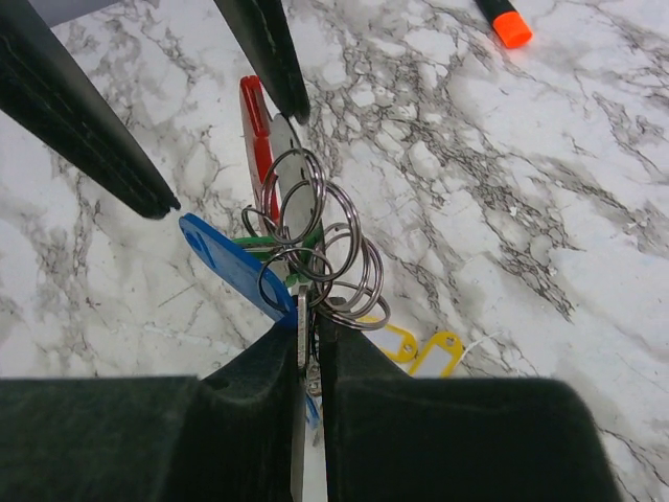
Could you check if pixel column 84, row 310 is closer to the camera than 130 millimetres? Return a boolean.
false

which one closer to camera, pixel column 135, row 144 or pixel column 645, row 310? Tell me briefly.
Pixel column 135, row 144 is the nearer one.

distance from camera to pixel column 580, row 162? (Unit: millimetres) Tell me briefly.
336 millimetres or so.

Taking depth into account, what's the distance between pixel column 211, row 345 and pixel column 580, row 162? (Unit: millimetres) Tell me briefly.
The distance is about 325 millimetres.

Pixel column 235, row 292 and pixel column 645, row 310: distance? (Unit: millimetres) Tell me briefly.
That's roughly 290 millimetres.

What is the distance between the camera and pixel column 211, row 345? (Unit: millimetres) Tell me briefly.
Its depth is about 293 millimetres.

